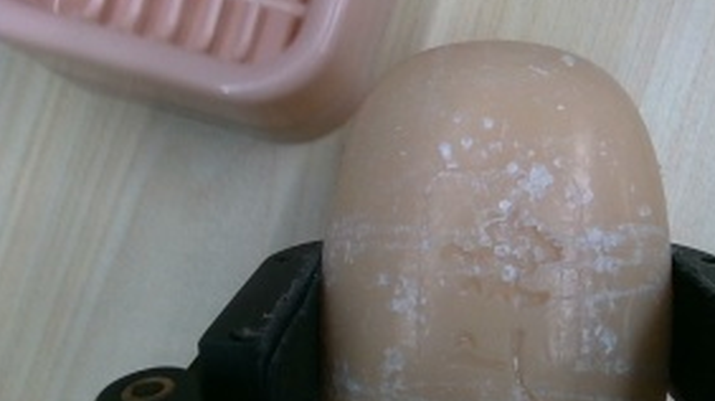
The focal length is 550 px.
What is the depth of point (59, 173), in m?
0.14
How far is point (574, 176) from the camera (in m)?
0.08
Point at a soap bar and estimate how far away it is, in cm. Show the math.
Location: (495, 272)
Opposite edges: (325, 295), (668, 295)
Size in pixels = 668 - 325 = 343 px
Real size ≈ 5.1 cm
Distance = focal length × real size / size in pixels = 550 × 5.1 / 343 = 8.2 cm
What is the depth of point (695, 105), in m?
0.14
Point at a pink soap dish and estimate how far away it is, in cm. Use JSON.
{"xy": [285, 95], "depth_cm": 10.9}
